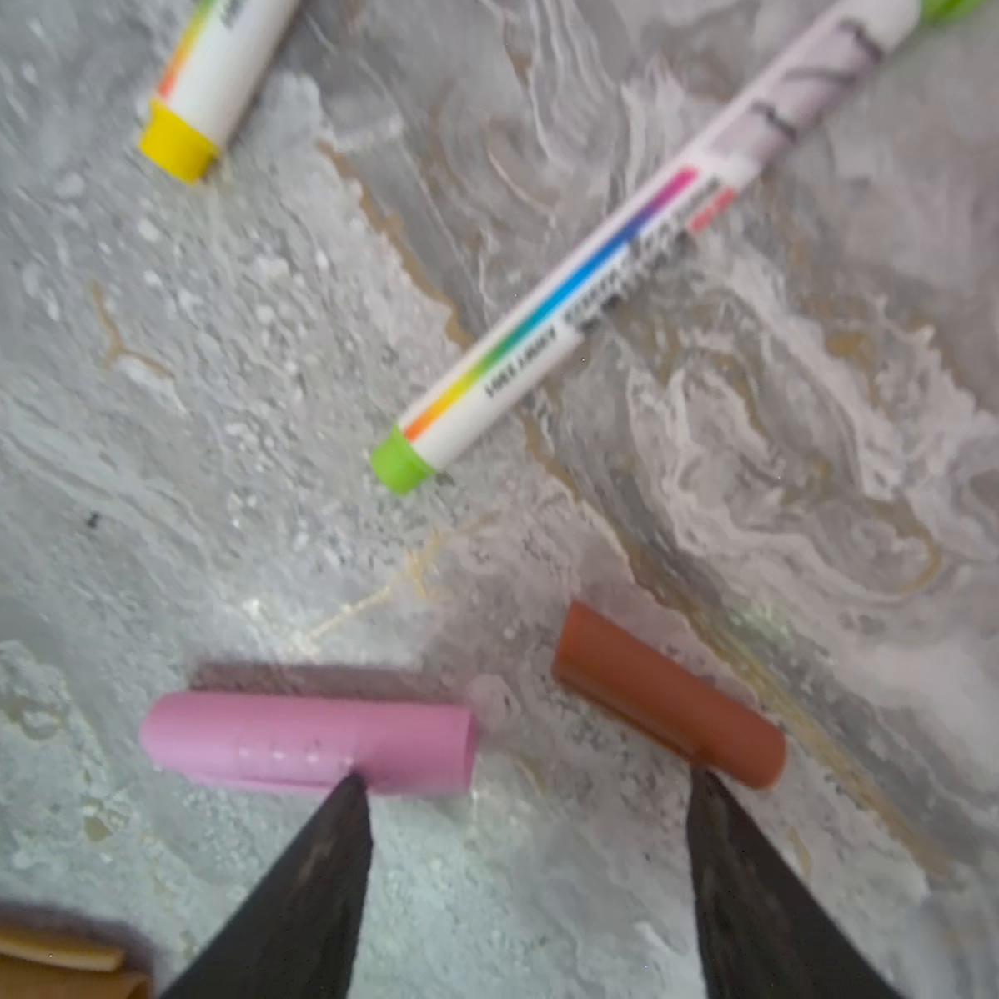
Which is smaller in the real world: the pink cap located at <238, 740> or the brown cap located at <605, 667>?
the brown cap
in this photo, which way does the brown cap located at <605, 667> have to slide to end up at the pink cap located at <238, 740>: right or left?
left
